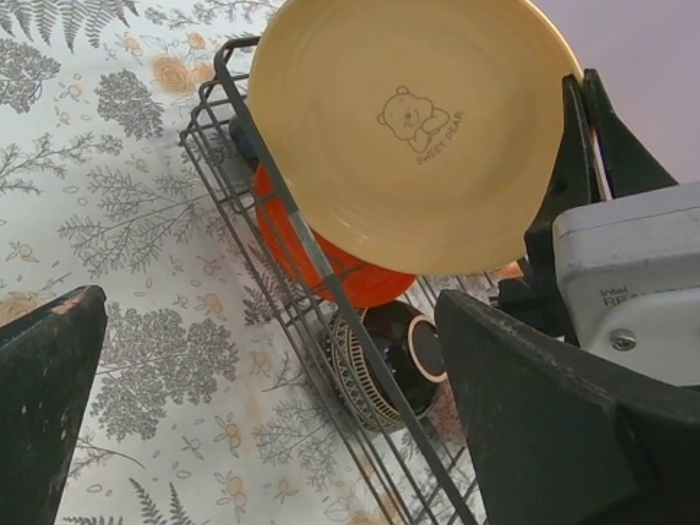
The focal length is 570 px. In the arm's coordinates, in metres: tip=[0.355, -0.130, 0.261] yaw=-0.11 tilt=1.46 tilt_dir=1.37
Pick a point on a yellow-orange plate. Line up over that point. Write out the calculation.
Yellow-orange plate: at (407, 93)
Going straight down, the gripper lands at: (2, 440)
Offset right in the picture ≈ 0.124 m
Offset up in the picture ≈ 0.179 m
Picture right, in the arm's axes = (cos(yaw), sin(yaw)) = (cos(-0.11), sin(-0.11)) = (0.994, -0.110)
Picture up, in the arm's axes = (-sin(yaw), cos(yaw)) = (0.110, 0.994)
Move = offset right × picture right + offset up × picture up = 0.124 × (0.994, -0.110) + 0.179 × (0.110, 0.994) = (0.143, 0.164) m
Goal = tip + move = (0.355, -0.130) + (0.143, 0.164) = (0.498, 0.034) m
Length of the move = √(0.143² + 0.164²) = 0.218 m
Lined up before the move (within 0.02 m)? 0.218 ≥ 0.02, so no
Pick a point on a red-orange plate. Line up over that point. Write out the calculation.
Red-orange plate: at (370, 285)
Going straight down, the gripper lands at: (2, 440)
Offset right in the picture ≈ 0.220 m
Offset up in the picture ≈ 0.131 m
Picture right, in the arm's axes = (cos(yaw), sin(yaw)) = (cos(-0.11), sin(-0.11)) = (0.994, -0.110)
Picture up, in the arm's axes = (-sin(yaw), cos(yaw)) = (0.110, 0.994)
Move = offset right × picture right + offset up × picture up = 0.220 × (0.994, -0.110) + 0.131 × (0.110, 0.994) = (0.233, 0.106) m
Goal = tip + move = (0.355, -0.130) + (0.233, 0.106) = (0.588, -0.024) m
Length of the move = √(0.233² + 0.106²) = 0.256 m
Lined up before the move (within 0.02 m)? 0.256 ≥ 0.02, so no
